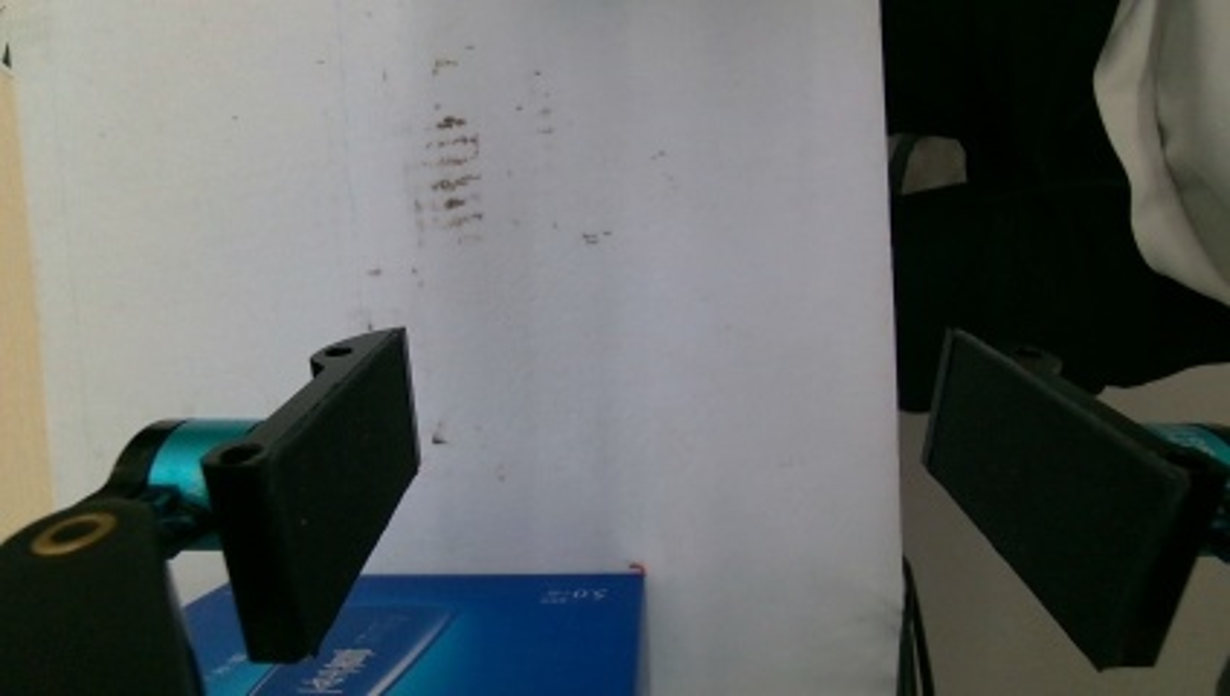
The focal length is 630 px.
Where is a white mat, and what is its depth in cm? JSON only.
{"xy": [610, 291], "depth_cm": 35.1}
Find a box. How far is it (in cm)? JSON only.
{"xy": [480, 633], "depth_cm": 29.4}
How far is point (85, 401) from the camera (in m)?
0.377
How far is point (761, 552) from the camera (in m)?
0.350
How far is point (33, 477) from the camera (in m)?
0.387
